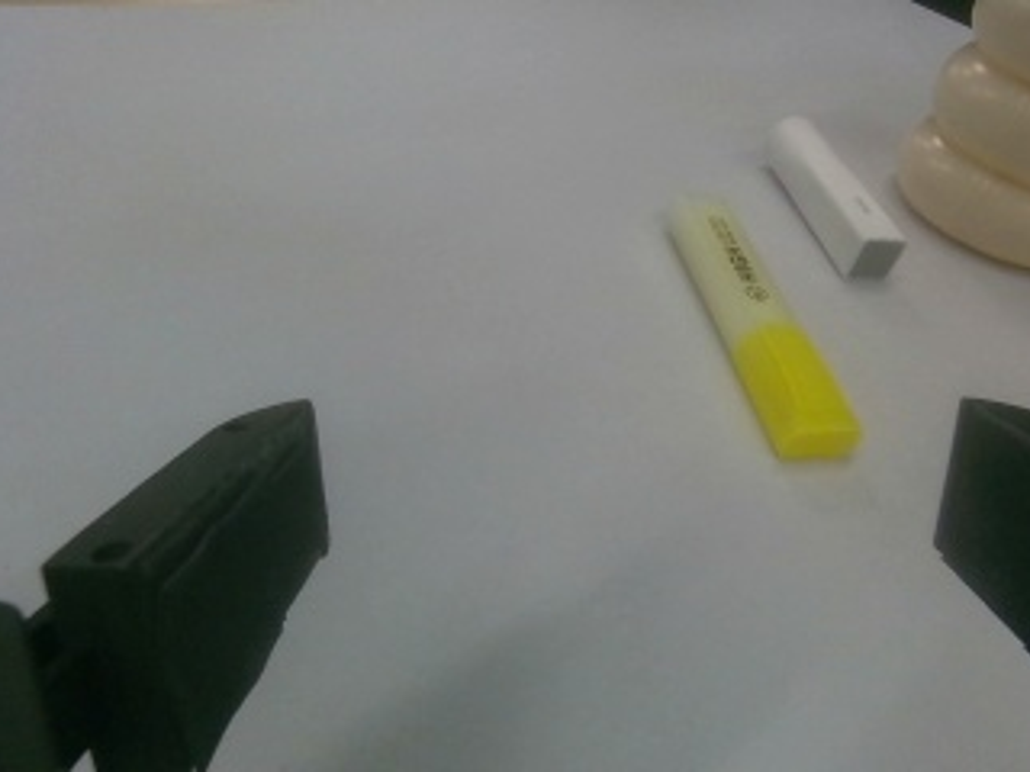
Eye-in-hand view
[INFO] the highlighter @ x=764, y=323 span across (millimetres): 23
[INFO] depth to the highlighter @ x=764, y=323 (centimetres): 21.3
